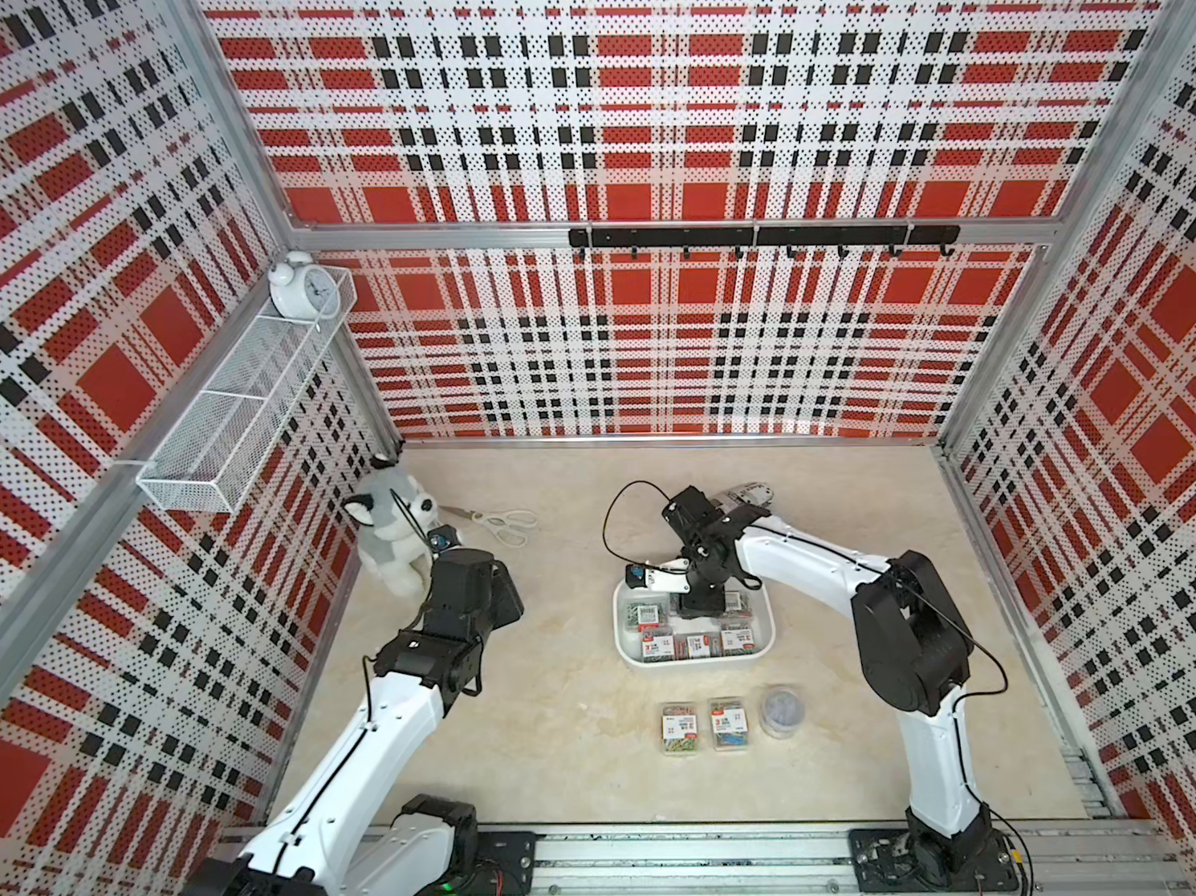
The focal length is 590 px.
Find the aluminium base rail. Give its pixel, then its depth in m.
(621, 860), 0.761 m
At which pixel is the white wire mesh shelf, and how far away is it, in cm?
(209, 460), 69.6 cm
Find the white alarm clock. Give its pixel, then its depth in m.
(297, 288), 0.810 m
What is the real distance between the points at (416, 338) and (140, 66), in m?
0.49
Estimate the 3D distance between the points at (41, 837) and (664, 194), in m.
1.03
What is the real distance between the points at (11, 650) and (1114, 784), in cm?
129.7
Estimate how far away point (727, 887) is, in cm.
74.0
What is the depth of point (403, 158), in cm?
84.4
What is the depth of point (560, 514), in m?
1.12
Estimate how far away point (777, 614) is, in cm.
90.6
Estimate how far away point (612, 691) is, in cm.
89.9
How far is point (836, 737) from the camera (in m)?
0.86
